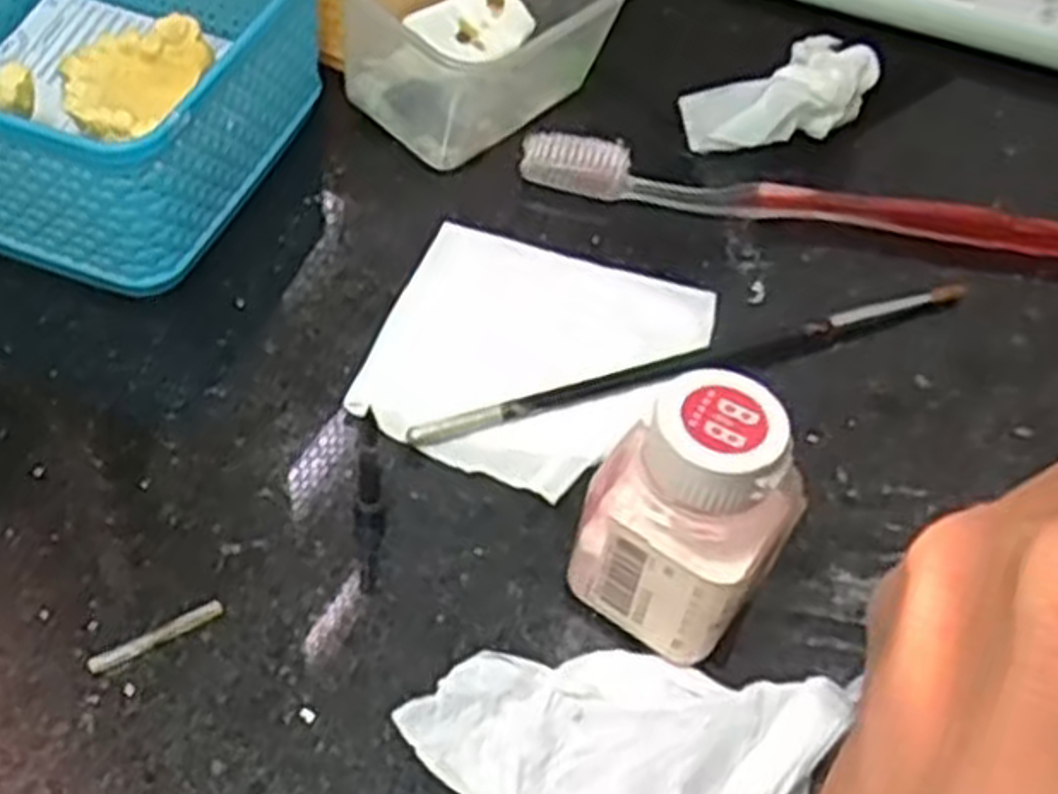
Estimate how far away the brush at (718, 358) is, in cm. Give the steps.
Edges: (407, 443), (965, 295)
True size parallel to the image plane ≈ 17.6 cm
Size in pixels = √((965 - 407)² + (443 - 295)²) = 577 px
Focal length ≈ 1160 px
Distance from the camera = focal length × true size / size in pixels = 1160 × 17.6 / 577 = 35.4 cm
